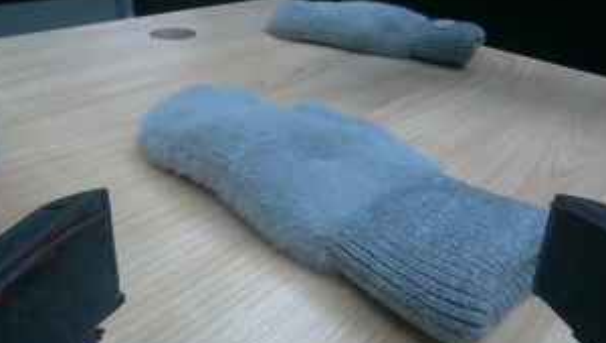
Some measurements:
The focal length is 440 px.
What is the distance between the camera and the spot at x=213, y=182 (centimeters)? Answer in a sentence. That's 21.5 cm.
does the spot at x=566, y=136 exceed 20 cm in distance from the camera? yes
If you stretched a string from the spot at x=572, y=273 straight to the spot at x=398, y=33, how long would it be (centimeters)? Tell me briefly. Around 39.8 cm, point to point.
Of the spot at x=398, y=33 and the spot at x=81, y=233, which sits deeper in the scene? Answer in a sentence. The farther one is the spot at x=398, y=33.
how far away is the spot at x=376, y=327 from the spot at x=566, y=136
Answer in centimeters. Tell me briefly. roughly 23.6 cm
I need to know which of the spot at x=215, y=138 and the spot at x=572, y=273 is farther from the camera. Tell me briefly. The spot at x=215, y=138, by depth.
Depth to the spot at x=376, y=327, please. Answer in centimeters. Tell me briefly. 15.9 cm, roughly.
